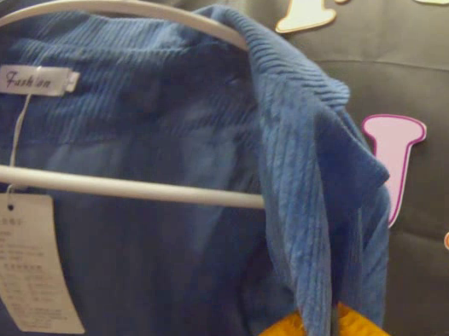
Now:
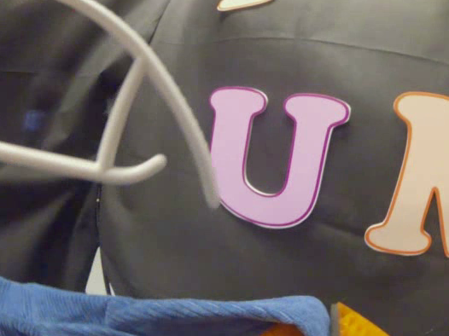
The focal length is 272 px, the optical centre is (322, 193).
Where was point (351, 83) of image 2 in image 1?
[422, 103]
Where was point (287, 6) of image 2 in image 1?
[347, 27]
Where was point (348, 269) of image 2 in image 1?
[430, 271]
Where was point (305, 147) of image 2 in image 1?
[386, 164]
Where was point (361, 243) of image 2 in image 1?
[441, 247]
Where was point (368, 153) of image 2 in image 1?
[445, 166]
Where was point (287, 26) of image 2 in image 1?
[352, 48]
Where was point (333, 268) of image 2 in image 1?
[417, 271]
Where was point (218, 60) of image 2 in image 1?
hidden
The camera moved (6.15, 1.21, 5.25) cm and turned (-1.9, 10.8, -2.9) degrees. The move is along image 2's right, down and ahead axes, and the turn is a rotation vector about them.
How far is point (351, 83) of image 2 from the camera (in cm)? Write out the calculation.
Match in image 1: (422, 103)
Lens distortion: too large to triangulate
Depth ≈ 43.2 cm
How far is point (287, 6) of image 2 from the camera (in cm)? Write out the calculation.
Match in image 1: (347, 27)
Lens distortion: too large to triangulate
Depth ≈ 46.2 cm
